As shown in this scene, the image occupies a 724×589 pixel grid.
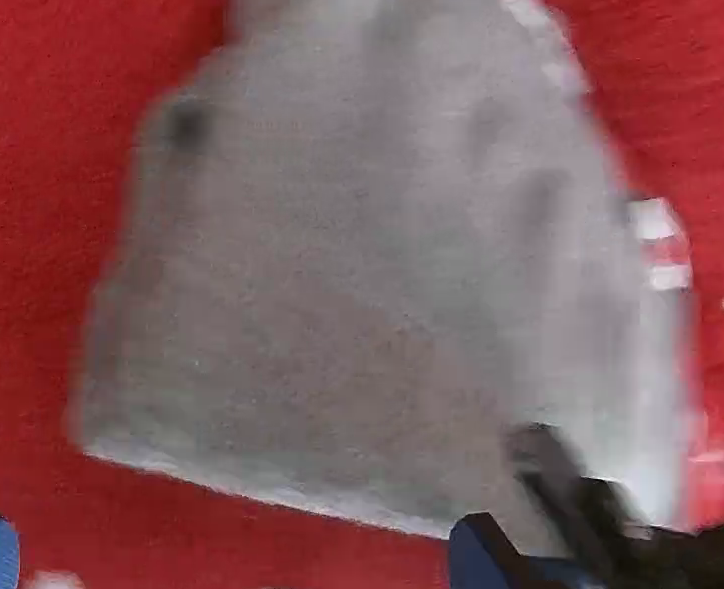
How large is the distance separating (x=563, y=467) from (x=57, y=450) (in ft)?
0.426

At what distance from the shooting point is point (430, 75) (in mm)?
204

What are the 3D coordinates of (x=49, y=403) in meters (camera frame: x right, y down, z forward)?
(-0.070, 0.024, 0.124)

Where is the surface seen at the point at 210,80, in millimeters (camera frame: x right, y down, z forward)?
(-36, -55, 145)

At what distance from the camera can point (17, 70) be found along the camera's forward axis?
0.126 metres

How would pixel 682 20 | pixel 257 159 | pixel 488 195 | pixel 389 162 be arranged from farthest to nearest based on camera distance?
1. pixel 682 20
2. pixel 488 195
3. pixel 389 162
4. pixel 257 159

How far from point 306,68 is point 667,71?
10.47 inches

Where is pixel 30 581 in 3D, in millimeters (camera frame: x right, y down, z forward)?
(-74, 66, 115)

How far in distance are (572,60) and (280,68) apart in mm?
269

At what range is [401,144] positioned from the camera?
0.615ft

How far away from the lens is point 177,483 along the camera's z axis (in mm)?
146

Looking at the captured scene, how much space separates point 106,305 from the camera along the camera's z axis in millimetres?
136

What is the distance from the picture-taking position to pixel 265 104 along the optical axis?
0.501ft

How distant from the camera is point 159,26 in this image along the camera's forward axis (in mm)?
156

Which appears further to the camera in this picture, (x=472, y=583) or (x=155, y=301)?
(x=155, y=301)

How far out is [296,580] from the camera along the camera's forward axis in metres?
0.170

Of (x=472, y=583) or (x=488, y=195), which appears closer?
(x=472, y=583)

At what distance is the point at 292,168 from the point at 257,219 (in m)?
0.018

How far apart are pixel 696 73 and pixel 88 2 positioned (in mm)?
326

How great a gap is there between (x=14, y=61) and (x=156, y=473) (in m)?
0.110

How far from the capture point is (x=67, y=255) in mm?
131

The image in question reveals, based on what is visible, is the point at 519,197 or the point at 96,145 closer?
the point at 96,145

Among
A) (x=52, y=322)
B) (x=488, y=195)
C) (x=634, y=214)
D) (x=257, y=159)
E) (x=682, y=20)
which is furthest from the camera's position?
(x=634, y=214)
